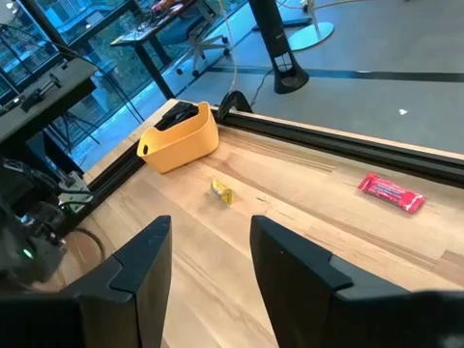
* **the red candy at 390,191 side relative to gripper (left/right):** right
* **end effector lateral offset to the yellow candy at 222,191:** 42 mm right
* **the red candy at 390,191 offset from the fingertips along pointing direction:** 216 mm
